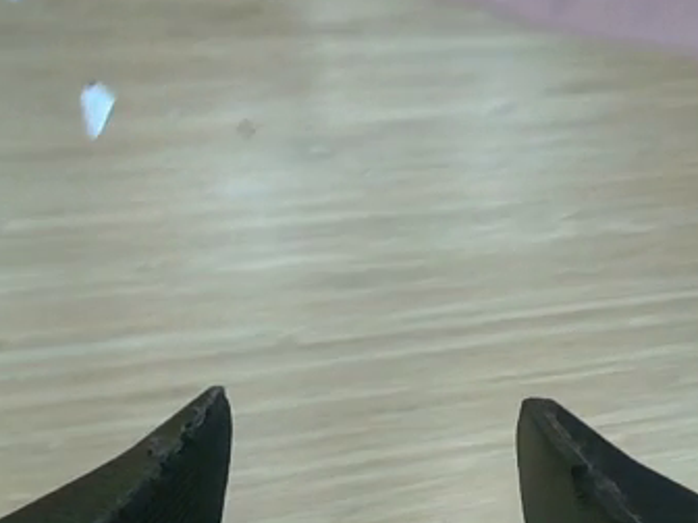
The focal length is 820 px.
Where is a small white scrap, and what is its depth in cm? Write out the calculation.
Position in the image: (98, 102)
Edge pixels: (98, 84), (98, 135)
Apparent span = 135 − 84 = 51 px
Real span ≈ 1.6 cm
Depth = focal length × real span / apparent span = 820 × 1.6 / 51 = 25.7 cm
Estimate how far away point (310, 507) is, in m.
0.352
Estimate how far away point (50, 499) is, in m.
0.094
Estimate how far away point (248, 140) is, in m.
0.271
